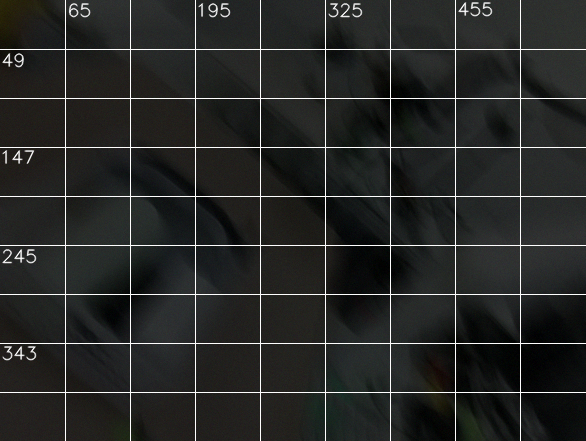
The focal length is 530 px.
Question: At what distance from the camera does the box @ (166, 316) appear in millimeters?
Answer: 453

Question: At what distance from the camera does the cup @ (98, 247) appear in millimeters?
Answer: 453

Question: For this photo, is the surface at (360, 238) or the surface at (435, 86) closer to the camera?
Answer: surface at (435, 86)

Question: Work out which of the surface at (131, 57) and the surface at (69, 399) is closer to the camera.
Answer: surface at (69, 399)

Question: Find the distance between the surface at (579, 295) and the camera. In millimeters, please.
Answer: 3560

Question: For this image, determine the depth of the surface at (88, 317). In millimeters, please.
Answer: 381

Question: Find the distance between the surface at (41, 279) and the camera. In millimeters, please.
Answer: 377

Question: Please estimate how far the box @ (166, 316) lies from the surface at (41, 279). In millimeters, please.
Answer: 120

